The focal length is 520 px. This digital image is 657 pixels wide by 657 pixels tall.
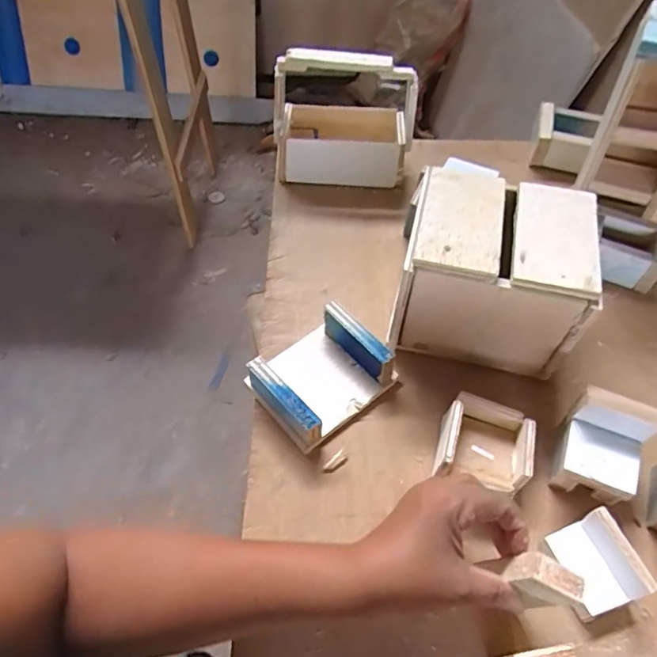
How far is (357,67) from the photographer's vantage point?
60.9cm

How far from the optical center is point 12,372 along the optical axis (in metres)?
1.35

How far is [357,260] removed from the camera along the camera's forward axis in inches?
23.75

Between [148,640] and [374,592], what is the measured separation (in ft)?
0.47

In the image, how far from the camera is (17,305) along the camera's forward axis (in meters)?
1.48

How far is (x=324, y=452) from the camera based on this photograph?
0.47 metres

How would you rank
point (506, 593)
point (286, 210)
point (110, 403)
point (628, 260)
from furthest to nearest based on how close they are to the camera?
point (110, 403) > point (286, 210) > point (628, 260) > point (506, 593)

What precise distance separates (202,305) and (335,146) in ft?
3.20

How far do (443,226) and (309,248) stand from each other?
8.33 inches

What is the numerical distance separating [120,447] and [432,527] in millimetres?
1128

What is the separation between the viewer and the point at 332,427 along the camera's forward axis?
18.96 inches

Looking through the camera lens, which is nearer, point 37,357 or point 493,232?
point 493,232

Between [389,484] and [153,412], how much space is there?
1010mm

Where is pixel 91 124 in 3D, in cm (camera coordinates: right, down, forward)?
(-90.7, -78.0, 199.5)

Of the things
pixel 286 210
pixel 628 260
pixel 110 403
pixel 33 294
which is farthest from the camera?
pixel 33 294

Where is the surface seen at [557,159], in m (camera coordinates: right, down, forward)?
(0.304, -0.224, 0.691)

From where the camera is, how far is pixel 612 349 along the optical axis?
54.8 cm

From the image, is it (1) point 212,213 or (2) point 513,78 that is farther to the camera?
(1) point 212,213

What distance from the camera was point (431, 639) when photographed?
38.6 centimetres

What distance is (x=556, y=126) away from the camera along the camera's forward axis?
70.6 centimetres

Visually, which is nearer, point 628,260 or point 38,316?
point 628,260

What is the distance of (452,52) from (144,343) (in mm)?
1471

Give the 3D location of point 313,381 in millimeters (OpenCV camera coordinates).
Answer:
(-14, 51, 507)
